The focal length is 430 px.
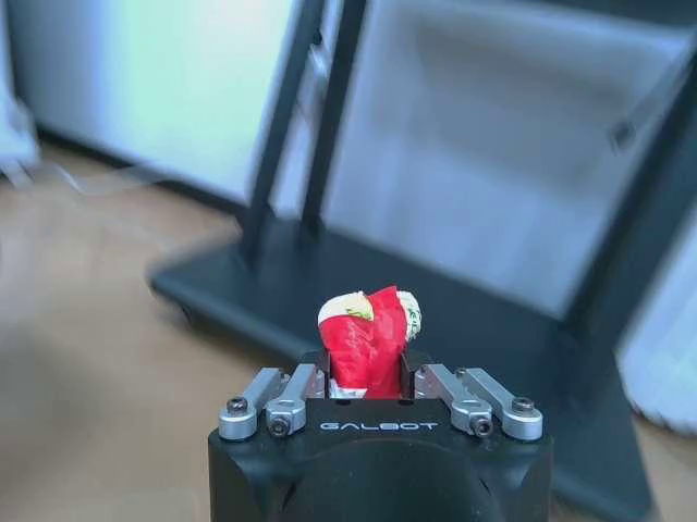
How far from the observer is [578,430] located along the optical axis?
0.511 metres

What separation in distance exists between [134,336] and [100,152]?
2.649 feet

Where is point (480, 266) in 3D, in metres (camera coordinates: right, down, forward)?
(0.273, 0.004, 0.854)

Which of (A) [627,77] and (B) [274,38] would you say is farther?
(B) [274,38]

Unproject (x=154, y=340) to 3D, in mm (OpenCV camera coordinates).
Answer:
(-276, 111, 618)

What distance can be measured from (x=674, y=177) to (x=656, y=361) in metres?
0.343

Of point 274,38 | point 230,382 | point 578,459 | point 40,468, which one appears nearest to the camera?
point 40,468

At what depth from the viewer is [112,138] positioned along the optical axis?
3.819 feet

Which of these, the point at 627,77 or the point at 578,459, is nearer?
the point at 578,459

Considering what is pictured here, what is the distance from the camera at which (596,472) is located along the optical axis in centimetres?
45.6

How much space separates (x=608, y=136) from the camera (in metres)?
0.716

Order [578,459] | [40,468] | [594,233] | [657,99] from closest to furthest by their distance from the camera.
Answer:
[40,468] → [578,459] → [657,99] → [594,233]

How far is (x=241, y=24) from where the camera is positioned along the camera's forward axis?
0.917m

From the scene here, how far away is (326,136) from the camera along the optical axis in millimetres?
793

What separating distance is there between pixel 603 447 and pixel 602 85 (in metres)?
0.565

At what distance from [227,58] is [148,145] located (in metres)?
0.339

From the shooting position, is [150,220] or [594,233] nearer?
[594,233]

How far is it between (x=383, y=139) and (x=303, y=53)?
1.014ft

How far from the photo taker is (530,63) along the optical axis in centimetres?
73.1

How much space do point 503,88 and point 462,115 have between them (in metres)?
0.083

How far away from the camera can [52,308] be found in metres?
0.631

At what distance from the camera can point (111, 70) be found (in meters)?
1.091

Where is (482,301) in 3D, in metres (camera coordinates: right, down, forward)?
(0.252, 0.067, 0.775)
